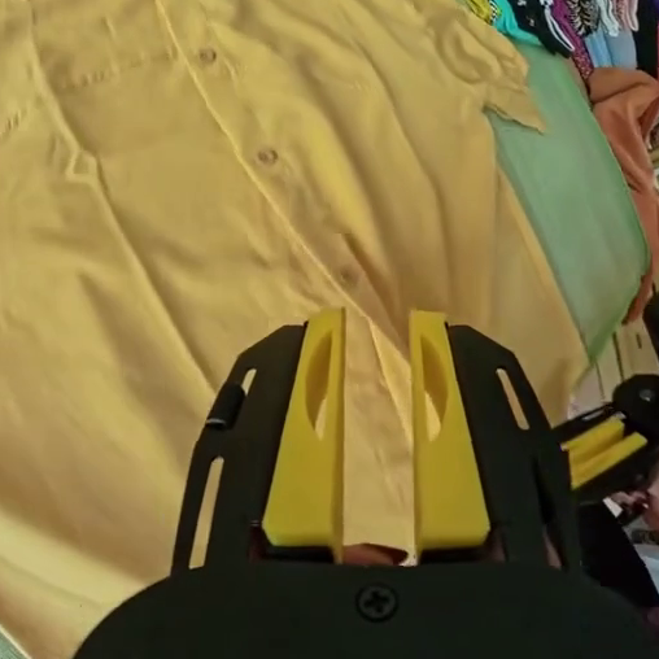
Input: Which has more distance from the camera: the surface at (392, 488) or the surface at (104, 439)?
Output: surface at (392, 488)
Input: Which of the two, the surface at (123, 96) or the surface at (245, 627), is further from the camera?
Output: surface at (123, 96)
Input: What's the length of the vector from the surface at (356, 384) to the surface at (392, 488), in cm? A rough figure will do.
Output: 8
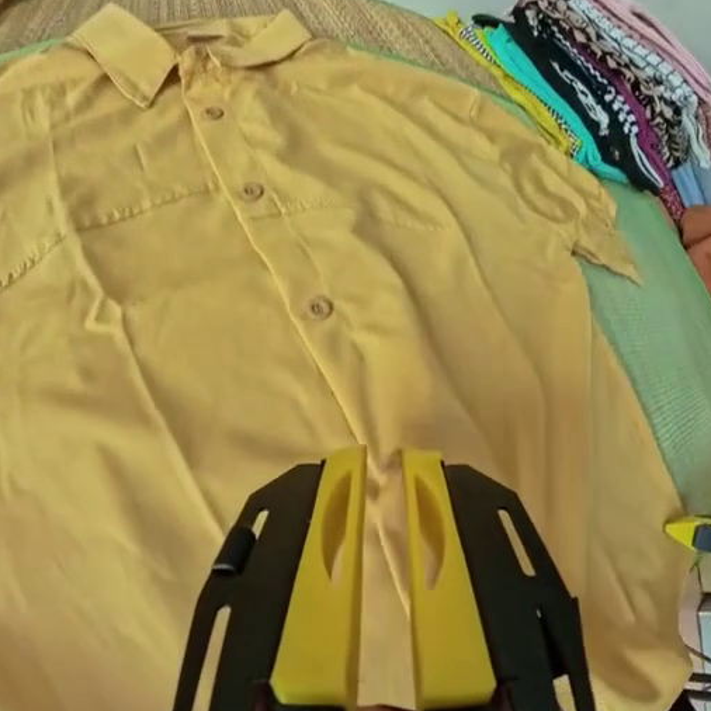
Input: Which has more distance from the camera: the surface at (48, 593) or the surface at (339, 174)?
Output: surface at (339, 174)
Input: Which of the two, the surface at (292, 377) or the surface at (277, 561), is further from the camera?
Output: surface at (292, 377)
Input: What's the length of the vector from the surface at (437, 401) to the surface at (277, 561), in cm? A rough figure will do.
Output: 19
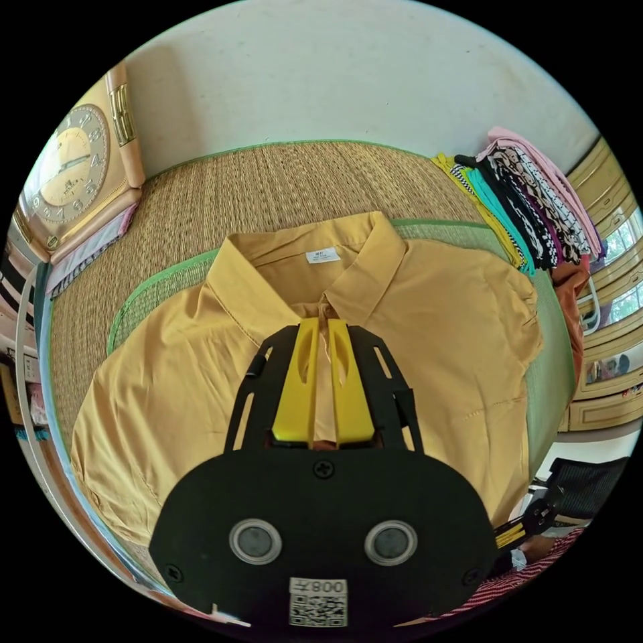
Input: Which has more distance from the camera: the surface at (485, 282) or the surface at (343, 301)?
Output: surface at (485, 282)
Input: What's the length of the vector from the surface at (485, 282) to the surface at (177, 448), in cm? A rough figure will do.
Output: 52
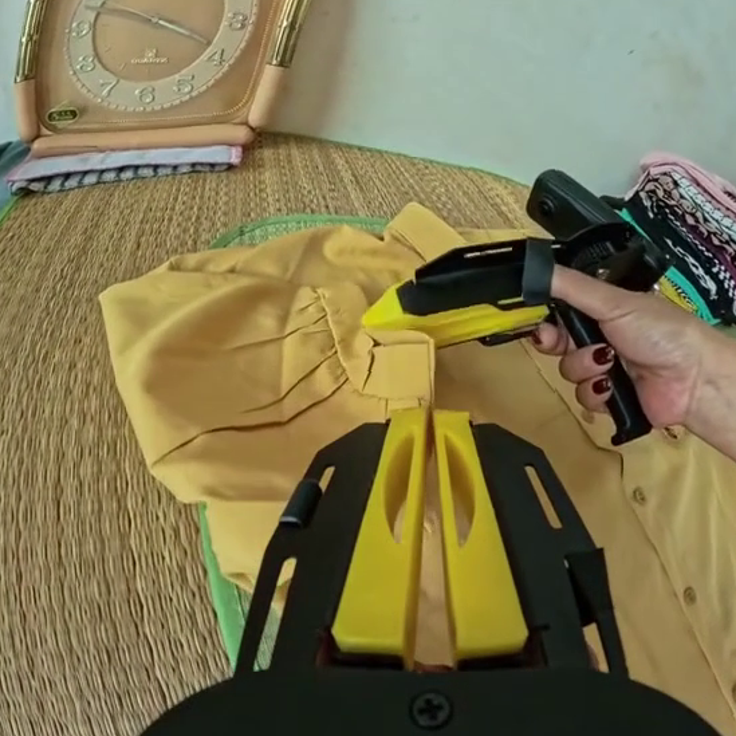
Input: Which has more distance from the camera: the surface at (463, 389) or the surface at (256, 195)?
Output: surface at (256, 195)
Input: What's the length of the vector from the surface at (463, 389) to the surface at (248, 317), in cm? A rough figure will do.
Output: 17
